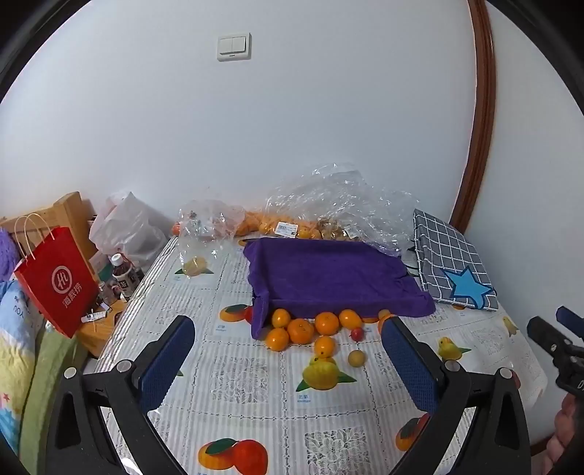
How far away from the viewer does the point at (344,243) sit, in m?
0.535 m
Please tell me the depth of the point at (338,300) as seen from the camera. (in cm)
36.3 cm
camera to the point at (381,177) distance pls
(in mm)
626 mm
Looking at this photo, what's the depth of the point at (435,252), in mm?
516 mm
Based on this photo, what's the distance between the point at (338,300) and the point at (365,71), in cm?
59.4 cm
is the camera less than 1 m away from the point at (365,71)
yes
